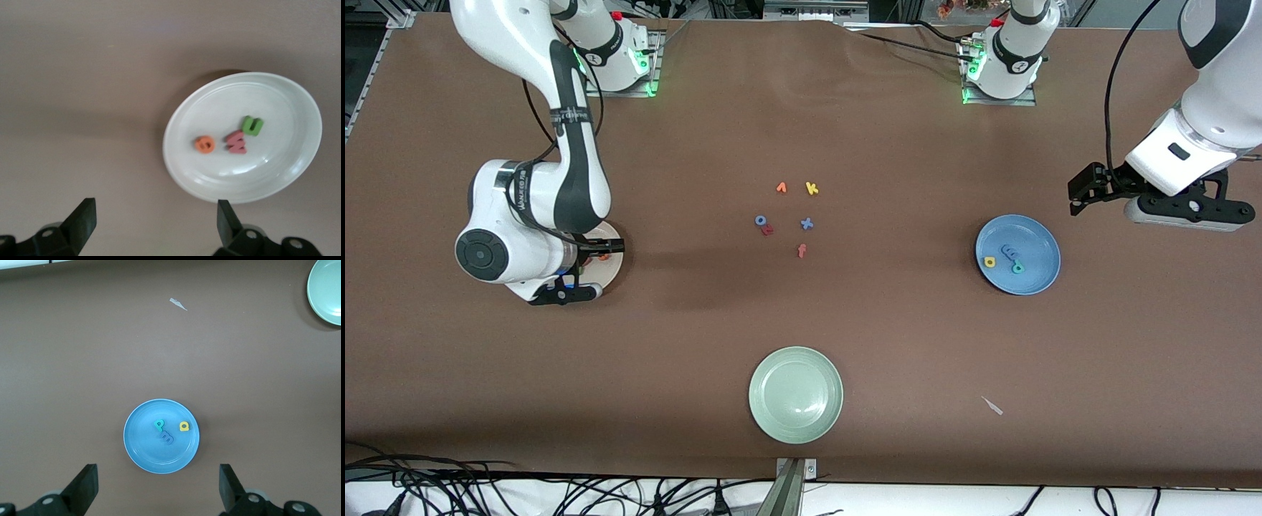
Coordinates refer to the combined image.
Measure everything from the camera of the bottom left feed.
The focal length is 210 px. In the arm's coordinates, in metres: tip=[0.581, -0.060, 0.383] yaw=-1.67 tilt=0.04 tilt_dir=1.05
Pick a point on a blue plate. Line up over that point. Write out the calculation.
Blue plate: at (140, 446)
Where the gripper would land: (174, 404)
Offset right in the image ≈ -0.093 m
Offset up in the image ≈ -0.114 m
Image right, in the arm's axes = (cos(yaw), sin(yaw)) = (cos(-1.67), sin(-1.67)) = (-0.099, -0.995)
Image up, in the arm's axes = (-sin(yaw), cos(yaw)) = (0.995, -0.099)
Move = offset right × image right + offset up × image up = -0.093 × (-0.099, -0.995) + (-0.114) × (0.995, -0.099) = (-0.104, 0.104) m
Target = tip + move = (0.581, -0.060) + (-0.104, 0.104) = (0.477, 0.044) m
Length of the move = √((-0.104)² + 0.104²) = 0.147 m
Lined up already (within 0.02 m)? 0.147 ≥ 0.02, so no
